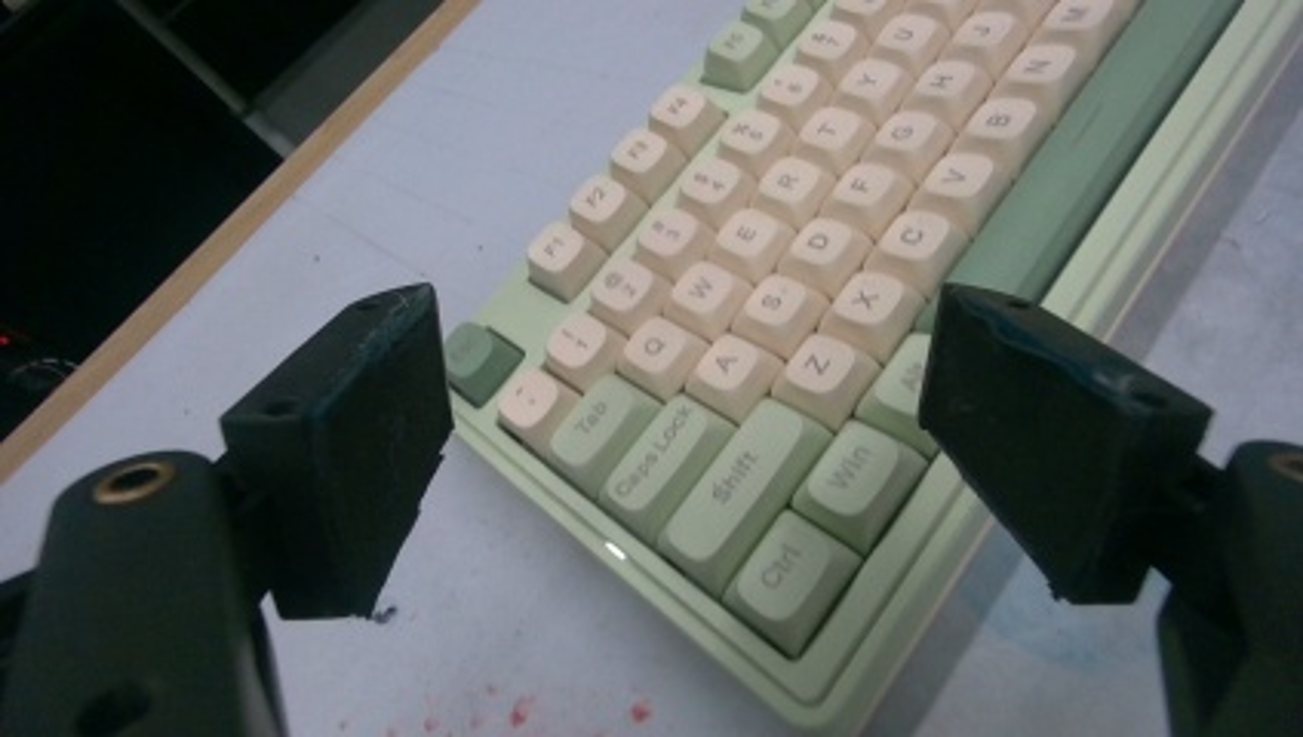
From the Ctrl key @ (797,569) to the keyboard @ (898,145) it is 4 inches.
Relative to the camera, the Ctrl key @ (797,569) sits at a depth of 5 inches.
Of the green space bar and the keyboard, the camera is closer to the green space bar.
